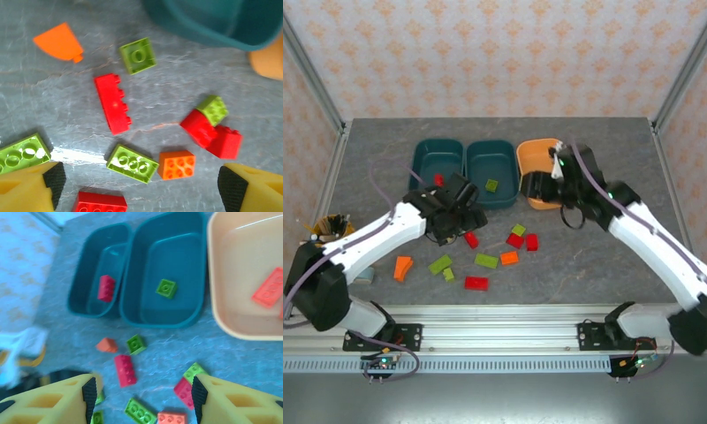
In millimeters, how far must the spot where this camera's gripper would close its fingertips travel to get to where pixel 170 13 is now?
131

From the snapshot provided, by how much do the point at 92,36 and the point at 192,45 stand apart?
0.131 m

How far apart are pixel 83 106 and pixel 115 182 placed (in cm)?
11.3

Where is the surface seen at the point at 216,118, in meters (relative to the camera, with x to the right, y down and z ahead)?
(0.110, 0.018, 0.245)

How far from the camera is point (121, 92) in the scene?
0.183 meters

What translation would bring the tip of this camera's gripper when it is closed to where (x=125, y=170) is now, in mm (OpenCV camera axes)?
(-19, 48, 131)

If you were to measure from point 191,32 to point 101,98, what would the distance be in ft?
0.363

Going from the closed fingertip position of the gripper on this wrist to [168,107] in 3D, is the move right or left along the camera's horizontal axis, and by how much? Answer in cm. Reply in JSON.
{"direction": "right", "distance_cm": 3.9}

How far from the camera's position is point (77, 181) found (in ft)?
0.705

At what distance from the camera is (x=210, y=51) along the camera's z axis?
24.3cm

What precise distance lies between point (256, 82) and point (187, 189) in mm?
208

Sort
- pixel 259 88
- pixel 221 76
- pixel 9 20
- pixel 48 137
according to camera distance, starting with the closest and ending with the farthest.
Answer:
pixel 9 20
pixel 48 137
pixel 221 76
pixel 259 88

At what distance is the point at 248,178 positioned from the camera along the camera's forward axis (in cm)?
7.1

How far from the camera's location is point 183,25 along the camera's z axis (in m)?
0.156

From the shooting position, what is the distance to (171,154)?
24.7cm

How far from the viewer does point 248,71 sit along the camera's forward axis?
0.274 metres

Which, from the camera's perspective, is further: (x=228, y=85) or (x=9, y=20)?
(x=228, y=85)

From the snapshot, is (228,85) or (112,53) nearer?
(112,53)

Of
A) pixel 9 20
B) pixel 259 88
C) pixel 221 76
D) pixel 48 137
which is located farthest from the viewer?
pixel 259 88

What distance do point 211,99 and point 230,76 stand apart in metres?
0.056

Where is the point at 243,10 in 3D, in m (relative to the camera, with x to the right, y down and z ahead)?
(0.140, -0.131, 0.233)

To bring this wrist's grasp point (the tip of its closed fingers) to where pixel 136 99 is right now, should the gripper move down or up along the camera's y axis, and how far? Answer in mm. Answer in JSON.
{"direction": "up", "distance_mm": 43}

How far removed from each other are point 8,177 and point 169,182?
9.18 inches

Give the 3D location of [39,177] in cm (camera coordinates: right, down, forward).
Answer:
(-4.2, 3.0, 7.2)

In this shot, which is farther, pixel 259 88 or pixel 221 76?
pixel 259 88

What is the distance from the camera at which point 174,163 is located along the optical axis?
23.2 centimetres

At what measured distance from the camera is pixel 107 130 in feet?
0.705
